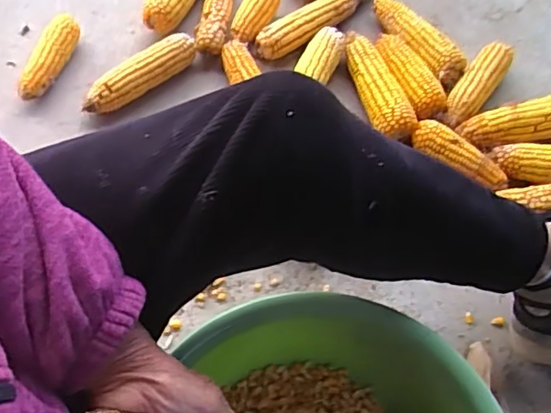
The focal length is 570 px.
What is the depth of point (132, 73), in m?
0.742
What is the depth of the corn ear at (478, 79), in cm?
76.7
